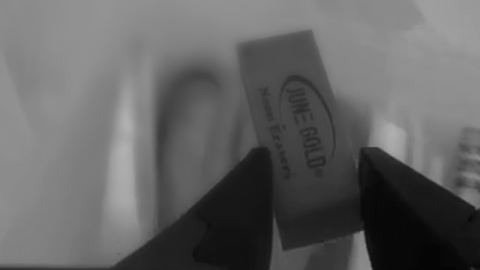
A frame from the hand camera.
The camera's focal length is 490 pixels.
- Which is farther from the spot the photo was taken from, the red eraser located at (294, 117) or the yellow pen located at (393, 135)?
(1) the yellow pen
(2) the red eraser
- 1
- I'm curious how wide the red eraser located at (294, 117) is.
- 1.8 centimeters
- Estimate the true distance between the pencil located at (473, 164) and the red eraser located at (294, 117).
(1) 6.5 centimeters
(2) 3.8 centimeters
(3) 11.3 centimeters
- 1
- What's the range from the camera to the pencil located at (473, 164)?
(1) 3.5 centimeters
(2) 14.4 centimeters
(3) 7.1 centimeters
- 2
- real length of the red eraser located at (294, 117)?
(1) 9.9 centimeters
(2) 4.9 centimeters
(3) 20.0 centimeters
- 2
